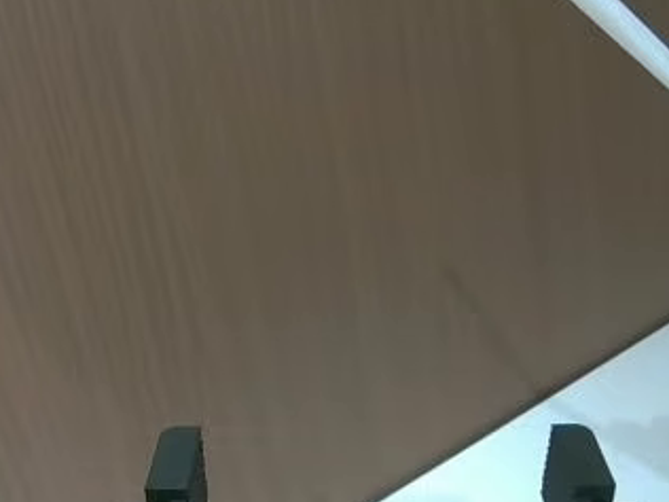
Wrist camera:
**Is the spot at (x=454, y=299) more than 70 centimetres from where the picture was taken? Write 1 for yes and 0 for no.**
0

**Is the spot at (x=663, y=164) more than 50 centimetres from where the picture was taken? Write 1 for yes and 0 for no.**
1

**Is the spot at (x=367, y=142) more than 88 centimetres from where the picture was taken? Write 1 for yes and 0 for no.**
0

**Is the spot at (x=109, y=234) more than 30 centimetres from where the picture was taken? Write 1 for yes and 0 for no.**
1

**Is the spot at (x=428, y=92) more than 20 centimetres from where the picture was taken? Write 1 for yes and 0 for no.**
1

